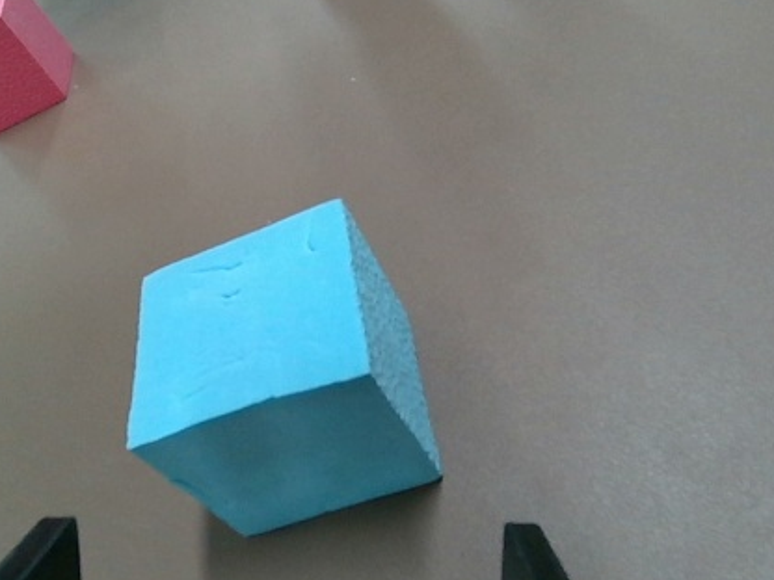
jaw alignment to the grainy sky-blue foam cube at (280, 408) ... Left 0 cm, up 3 cm
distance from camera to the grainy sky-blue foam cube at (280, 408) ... 17 cm
